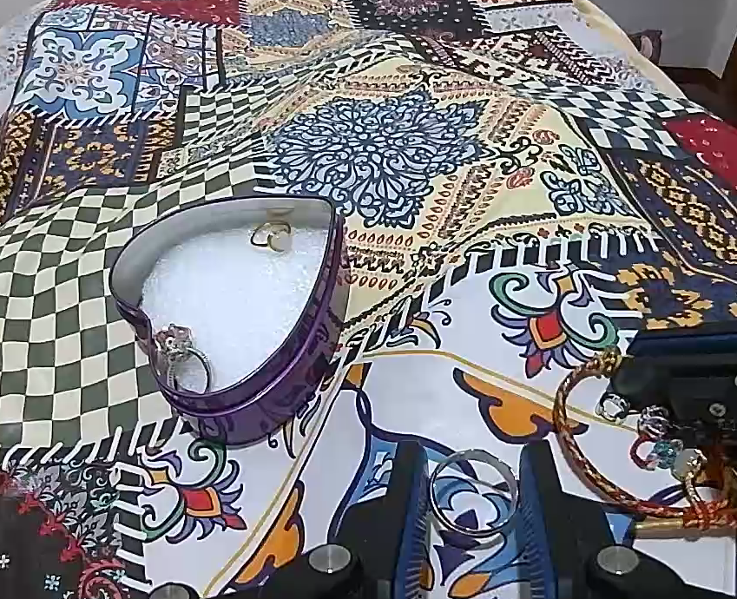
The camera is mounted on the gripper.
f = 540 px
Is the separation between the stone at (180, 356) and the camera under 0.086 m? (Y/N)
N.
Taking the purple heart-shaped tin at (267, 398) as the closer one, how much farther is the patchwork bedspread at (406, 155)? [metres]
0.095 m.
Figure out whether the spot at (99, 493) or the spot at (329, 95) is nearer the camera.
The spot at (99, 493).
Which is nearer in depth, the spot at (138, 431) or the spot at (661, 388)?
The spot at (661, 388).
The spot at (371, 58) is less than 0.2 m from camera, true? (Y/N)
N.
In this picture, how far from the camera is the spot at (343, 115)? [metres]
0.316 m.
